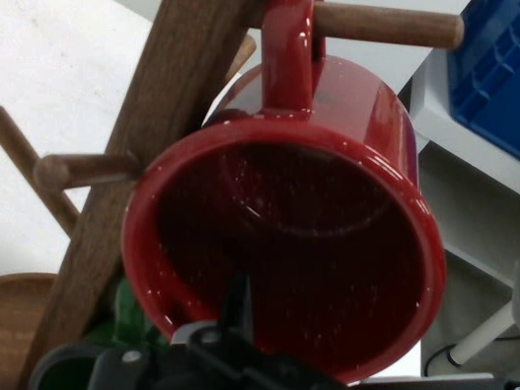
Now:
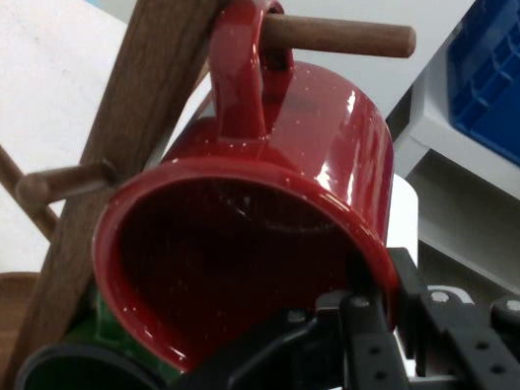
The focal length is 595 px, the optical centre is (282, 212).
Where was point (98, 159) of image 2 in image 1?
[122, 151]
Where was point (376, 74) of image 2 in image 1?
[377, 65]
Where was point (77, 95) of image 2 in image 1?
[80, 83]
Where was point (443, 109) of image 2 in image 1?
[444, 100]
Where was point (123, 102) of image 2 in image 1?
[151, 91]
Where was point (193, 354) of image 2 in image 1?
hidden
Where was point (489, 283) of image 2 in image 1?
[485, 276]
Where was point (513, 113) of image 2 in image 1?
[515, 105]
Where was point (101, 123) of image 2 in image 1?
[126, 113]
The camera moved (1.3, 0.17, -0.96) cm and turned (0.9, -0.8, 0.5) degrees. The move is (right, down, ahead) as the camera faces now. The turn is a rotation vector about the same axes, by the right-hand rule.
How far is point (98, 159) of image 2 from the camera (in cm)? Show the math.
Match in image 1: (122, 151)
Lens distortion: small
Without the rotation = (122, 151) rotated by (-0.9, 0.8, -0.5) degrees = (131, 162)
Shift in x = 131 − 98 = 33 px
Pixels from centre = 131 − 282 = -151 px
Depth = (focal length × move right − pixels from centre × move ahead) ÷ shift = (595 × 1.3 − (-151) × (-0.96)) ÷ 33 = (773.5 − 144.96) ÷ 33 = 628.54 ÷ 33 = 19.0 cm
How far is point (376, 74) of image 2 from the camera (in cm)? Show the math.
Match in image 1: (377, 65)
Lens distortion: small
Without the rotation = (377, 65) rotated by (-0.9, 0.8, -0.5) degrees = (384, 74)
Shift in x = 384 − 376 = 8 px, too small to triangulate
Depth ≈ 106.5 cm
